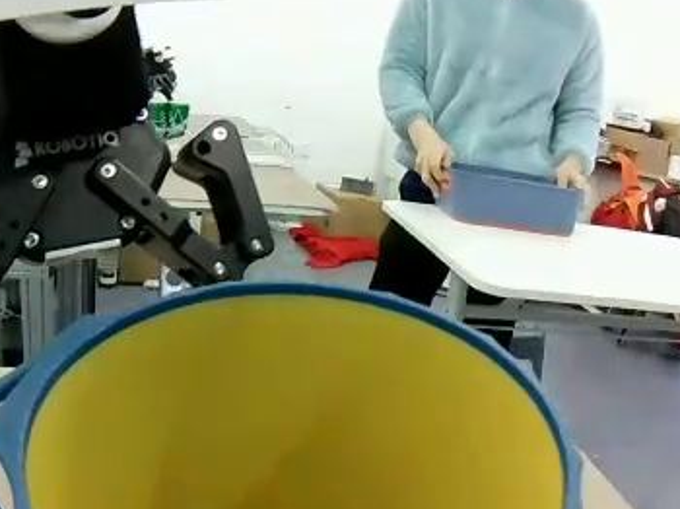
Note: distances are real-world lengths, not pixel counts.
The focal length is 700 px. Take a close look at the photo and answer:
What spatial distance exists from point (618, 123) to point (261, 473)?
430.5 centimetres

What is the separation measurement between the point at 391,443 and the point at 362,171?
4082mm

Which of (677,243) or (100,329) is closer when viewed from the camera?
(100,329)

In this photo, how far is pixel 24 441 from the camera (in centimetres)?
8.0

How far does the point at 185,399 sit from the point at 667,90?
4.575 metres

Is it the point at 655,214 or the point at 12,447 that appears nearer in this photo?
the point at 12,447

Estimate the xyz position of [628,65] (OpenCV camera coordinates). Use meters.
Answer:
(1.764, -1.190, 3.977)

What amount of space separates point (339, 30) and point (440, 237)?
9.998 feet

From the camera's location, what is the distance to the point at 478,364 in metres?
0.112

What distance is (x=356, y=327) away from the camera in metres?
0.121

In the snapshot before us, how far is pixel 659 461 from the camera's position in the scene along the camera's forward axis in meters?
2.325

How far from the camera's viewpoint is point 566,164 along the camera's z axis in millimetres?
1424

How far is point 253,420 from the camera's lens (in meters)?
0.127

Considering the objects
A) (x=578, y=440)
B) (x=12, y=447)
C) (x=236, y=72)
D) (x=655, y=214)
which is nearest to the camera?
(x=12, y=447)

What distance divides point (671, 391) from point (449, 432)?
328.7 cm

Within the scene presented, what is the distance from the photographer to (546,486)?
3.69 inches

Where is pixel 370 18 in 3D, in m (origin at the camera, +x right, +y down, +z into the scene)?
(0.189, -1.377, 3.948)

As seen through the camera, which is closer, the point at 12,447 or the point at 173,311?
the point at 12,447

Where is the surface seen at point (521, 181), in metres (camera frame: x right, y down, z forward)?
(0.344, -0.143, 1.305)

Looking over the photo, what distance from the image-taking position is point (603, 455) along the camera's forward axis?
231.3 centimetres

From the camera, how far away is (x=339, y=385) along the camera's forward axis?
0.125 m

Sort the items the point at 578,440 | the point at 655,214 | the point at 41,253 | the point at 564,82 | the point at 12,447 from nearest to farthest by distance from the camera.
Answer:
1. the point at 12,447
2. the point at 41,253
3. the point at 564,82
4. the point at 578,440
5. the point at 655,214
